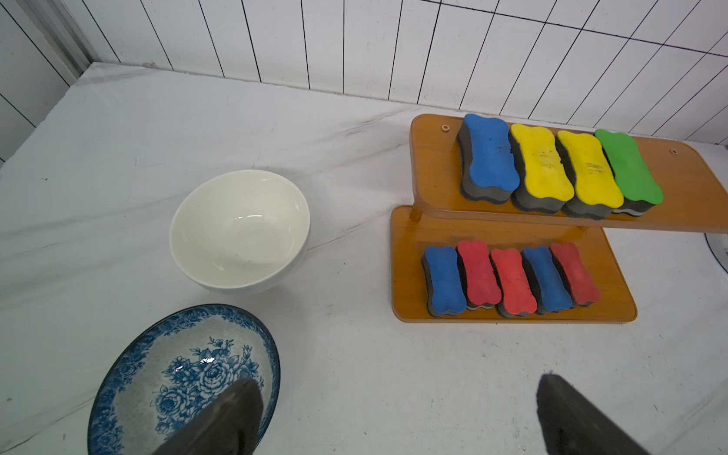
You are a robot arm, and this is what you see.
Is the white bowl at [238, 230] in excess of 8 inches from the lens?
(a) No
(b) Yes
(b)
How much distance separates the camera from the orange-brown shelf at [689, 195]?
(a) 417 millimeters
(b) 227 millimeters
(b)
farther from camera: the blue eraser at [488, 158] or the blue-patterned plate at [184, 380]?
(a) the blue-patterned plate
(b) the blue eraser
(a)
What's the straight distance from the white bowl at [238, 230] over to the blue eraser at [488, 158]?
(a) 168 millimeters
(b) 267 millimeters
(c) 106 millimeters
(b)
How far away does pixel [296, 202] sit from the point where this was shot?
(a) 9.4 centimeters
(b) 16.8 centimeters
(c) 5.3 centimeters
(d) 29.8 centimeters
(d)
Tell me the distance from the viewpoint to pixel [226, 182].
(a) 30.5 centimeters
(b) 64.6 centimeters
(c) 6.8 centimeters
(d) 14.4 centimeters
(a)
